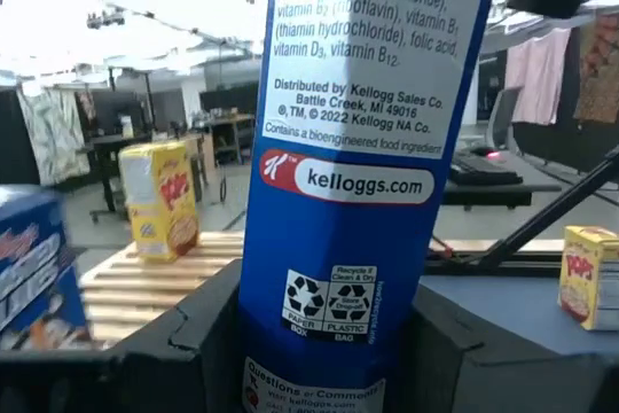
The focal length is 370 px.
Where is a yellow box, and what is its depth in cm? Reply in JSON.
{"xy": [597, 257], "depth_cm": 45.8}
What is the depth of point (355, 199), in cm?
6.2
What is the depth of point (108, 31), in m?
4.849
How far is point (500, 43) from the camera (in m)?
4.769
